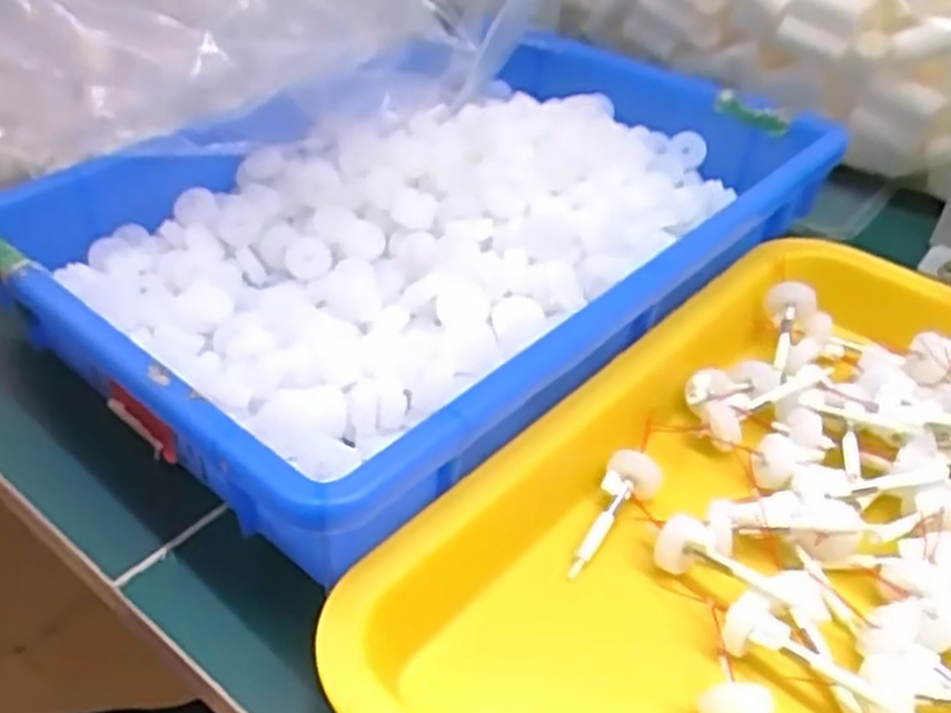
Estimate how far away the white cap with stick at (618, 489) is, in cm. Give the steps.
Opposite edges: (662, 474), (567, 575)
Actual span: about 5.0 cm
Span in the image = sqrt((662 - 567)^2 + (575 - 474)^2) = 139 px
Focal length: about 860 px
Distance = focal length * actual span / span in the image = 860 * 5.0 / 139 = 30.9 cm
